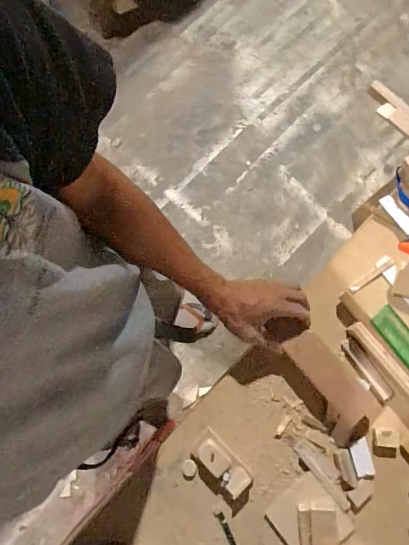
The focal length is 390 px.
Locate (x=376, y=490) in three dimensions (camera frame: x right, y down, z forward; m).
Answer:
(0.252, 0.315, 0.576)

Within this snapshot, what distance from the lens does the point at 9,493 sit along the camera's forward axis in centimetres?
34.7

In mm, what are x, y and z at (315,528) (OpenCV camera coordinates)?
(151, 341, 542)

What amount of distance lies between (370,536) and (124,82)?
158.2cm

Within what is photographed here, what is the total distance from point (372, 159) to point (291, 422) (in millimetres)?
1175

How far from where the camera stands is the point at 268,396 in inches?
23.75

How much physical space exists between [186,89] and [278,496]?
4.760 feet

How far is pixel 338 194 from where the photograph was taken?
142.9 centimetres

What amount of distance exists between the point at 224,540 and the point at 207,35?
1644 millimetres

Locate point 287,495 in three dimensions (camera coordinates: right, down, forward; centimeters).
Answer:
(12.1, 31.8, 58.0)

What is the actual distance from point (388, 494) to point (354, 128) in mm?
1292

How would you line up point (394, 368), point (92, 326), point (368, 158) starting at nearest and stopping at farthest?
1. point (92, 326)
2. point (394, 368)
3. point (368, 158)

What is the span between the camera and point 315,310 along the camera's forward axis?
60.2 cm

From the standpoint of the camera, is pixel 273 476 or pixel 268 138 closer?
pixel 273 476

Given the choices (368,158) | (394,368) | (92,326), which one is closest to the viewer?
(92,326)

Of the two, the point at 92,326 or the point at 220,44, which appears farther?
the point at 220,44

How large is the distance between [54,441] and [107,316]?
4.62 inches

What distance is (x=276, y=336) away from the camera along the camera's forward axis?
0.567 m

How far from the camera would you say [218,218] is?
4.843 feet

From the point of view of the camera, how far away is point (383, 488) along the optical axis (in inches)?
22.67

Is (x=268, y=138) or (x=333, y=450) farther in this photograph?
(x=268, y=138)

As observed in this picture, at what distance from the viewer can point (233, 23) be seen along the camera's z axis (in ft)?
5.019

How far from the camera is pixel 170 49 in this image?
1.544m
